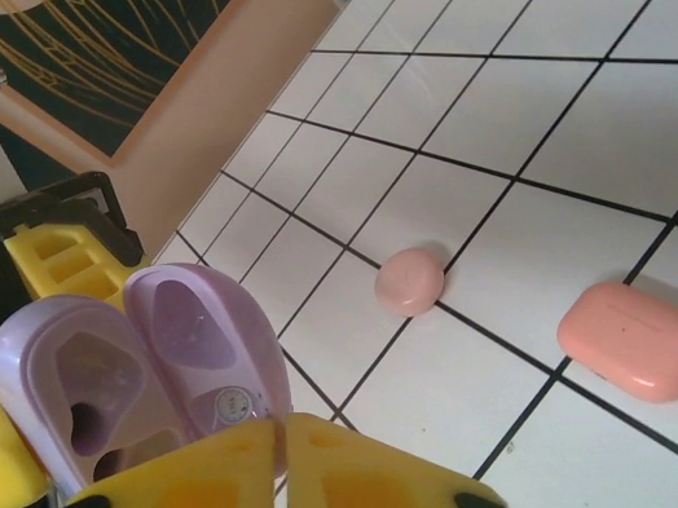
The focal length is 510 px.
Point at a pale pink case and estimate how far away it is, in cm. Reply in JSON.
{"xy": [410, 282], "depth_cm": 33.9}
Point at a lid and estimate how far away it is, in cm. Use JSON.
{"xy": [199, 327], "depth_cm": 9.1}
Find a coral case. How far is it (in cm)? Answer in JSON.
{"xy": [623, 340], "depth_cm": 23.3}
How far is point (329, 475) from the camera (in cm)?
6.9
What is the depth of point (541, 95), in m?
0.37
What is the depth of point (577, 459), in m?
0.24
